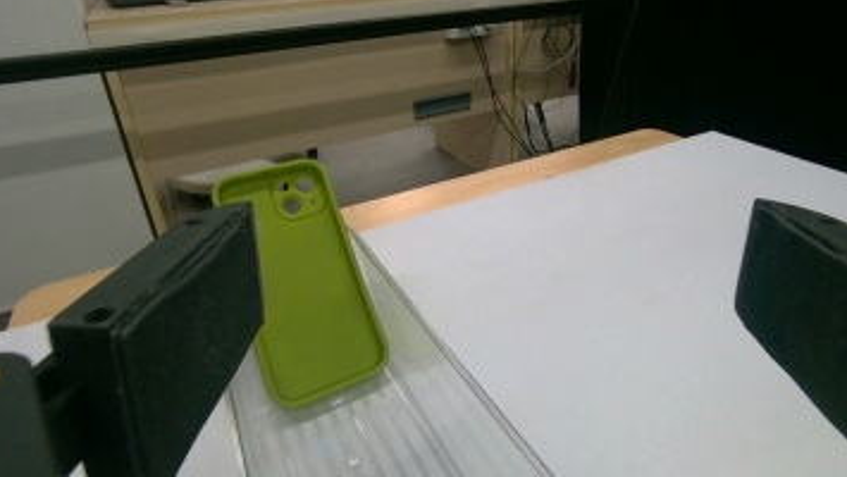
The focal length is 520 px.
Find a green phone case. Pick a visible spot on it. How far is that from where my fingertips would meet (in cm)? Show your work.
Where the fingertips would meet: at (487, 224), depth ≈ 11.4 cm
Green phone case: at (308, 277), depth ≈ 33.4 cm
Ahead = object depth - fingertip depth = 33.4 - 11.4 = 22.0 cm
Right of the fingertips ≈ -9.6 cm
Down from the fingertips ≈ 4.9 cm
Straight-line distance = sqrt(ahead^2 + right^2 + down^2) = sqrt(22.0^2 + (-9.6)^2 + 4.9^2) = 24.5 cm
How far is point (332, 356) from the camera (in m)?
0.320
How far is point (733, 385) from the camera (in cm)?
31.4
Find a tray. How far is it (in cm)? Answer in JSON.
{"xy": [413, 432], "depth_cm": 28.9}
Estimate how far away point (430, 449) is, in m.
0.279
